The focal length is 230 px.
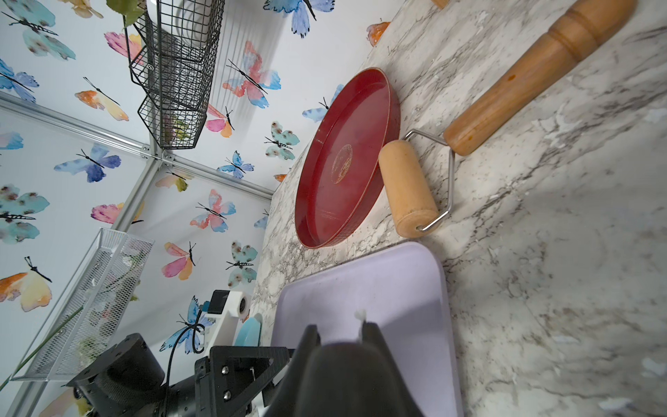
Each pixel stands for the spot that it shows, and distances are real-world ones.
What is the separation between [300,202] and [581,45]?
1.462 ft

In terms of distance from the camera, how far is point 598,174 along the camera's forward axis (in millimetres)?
131

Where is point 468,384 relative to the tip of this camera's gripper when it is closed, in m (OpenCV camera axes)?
(0.088, 0.060, 0.060)

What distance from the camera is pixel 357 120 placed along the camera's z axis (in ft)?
1.39

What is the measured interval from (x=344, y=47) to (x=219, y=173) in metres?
0.62

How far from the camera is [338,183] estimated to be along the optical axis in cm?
41.6

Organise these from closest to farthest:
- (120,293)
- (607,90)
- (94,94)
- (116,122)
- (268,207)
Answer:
(607,90) < (120,293) < (94,94) < (116,122) < (268,207)

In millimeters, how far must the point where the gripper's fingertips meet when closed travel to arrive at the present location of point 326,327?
245

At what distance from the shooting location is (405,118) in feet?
1.00

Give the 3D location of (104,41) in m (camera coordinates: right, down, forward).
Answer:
(-0.514, -0.342, 0.517)

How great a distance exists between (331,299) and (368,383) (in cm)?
27.1

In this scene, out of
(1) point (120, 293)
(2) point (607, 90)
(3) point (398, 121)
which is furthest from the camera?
(1) point (120, 293)

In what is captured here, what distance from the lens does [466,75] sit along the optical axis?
23.5cm

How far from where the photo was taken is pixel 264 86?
0.59 m

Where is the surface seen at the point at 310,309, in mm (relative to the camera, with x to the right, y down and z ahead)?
(-40, 151, 368)

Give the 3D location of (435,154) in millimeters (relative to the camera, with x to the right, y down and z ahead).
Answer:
(104, -51, 241)

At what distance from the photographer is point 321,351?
0.254ft

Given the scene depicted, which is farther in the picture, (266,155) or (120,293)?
(266,155)

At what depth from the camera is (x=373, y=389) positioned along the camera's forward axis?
63 mm

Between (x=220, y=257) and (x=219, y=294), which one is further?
(x=220, y=257)

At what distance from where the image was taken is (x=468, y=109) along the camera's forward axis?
18.7 centimetres

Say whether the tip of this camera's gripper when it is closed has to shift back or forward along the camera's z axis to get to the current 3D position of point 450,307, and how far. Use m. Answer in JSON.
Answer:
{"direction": "forward", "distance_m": 0.086}

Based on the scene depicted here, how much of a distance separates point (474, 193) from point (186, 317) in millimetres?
795

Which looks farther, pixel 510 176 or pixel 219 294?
pixel 219 294

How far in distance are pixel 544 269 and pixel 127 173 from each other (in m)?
0.99

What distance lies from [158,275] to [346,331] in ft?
2.20

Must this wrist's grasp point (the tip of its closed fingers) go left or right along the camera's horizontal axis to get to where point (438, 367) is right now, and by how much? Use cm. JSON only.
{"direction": "right", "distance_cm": 7.6}
